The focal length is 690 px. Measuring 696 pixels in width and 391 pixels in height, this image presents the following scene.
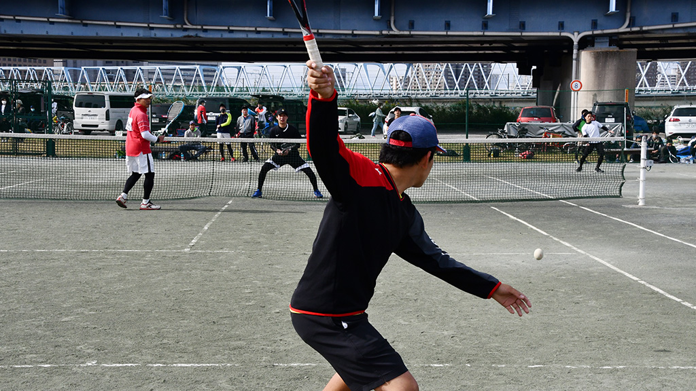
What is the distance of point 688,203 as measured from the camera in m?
13.5

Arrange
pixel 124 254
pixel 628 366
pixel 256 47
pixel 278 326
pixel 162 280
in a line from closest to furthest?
1. pixel 628 366
2. pixel 278 326
3. pixel 162 280
4. pixel 124 254
5. pixel 256 47

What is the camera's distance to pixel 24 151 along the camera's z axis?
23266 millimetres

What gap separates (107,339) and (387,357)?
3.02m

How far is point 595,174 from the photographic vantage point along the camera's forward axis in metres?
19.4

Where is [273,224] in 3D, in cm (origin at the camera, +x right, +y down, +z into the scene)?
(-115, 45, 1073)

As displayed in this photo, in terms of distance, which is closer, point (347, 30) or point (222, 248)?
point (222, 248)

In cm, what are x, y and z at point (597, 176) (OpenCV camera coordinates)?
(679, -51, 1886)

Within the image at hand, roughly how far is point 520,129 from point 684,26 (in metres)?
12.3

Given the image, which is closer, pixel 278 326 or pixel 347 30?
pixel 278 326

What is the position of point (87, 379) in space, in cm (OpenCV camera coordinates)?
(-163, 115, 432)

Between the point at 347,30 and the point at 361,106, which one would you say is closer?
the point at 347,30

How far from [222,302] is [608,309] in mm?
3383

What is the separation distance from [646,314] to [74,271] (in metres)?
5.59

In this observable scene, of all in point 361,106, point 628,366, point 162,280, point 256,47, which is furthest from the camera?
point 361,106

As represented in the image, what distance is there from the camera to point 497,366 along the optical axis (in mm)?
4613

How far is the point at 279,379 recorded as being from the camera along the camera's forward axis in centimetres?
436

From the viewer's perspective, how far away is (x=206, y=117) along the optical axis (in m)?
28.6

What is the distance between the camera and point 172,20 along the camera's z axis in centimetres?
3378

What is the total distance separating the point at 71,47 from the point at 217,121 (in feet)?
59.4

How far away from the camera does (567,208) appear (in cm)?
1284

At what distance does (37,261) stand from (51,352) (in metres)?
3.31

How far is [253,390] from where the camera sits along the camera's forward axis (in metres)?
4.18
